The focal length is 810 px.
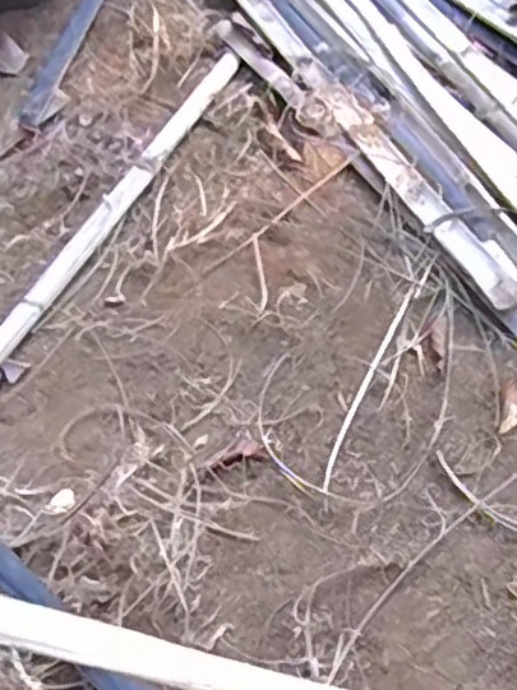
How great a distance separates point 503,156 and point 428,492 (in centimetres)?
49.2

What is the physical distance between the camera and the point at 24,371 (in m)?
0.932

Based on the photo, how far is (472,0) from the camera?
1240 mm

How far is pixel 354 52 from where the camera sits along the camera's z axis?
1.218m

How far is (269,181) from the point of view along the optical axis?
3.609 ft

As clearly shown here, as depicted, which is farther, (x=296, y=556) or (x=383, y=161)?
(x=383, y=161)

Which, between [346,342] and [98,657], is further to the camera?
[346,342]

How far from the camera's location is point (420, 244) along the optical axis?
99.9cm

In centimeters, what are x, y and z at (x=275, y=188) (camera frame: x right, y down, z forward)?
(2.4, -20.4, 109.2)

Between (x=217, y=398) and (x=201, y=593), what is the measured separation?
221 millimetres

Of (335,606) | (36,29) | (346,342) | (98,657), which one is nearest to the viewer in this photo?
(98,657)

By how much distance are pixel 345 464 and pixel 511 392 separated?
0.206 m

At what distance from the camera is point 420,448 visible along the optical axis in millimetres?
845

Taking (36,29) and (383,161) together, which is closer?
(383,161)

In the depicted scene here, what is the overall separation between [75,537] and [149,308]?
1.024ft

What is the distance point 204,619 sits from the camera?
2.402 feet

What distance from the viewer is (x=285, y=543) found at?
30.77 inches

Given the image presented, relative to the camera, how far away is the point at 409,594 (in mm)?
742

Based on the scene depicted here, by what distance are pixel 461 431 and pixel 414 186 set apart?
350mm

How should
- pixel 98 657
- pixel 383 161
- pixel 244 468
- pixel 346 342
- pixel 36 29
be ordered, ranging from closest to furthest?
pixel 98 657
pixel 244 468
pixel 346 342
pixel 383 161
pixel 36 29

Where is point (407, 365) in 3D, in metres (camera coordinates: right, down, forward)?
(0.169, 0.025, 0.908)

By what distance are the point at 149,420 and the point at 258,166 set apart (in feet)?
1.401

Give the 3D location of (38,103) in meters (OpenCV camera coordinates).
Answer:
(-0.311, -0.340, 1.208)
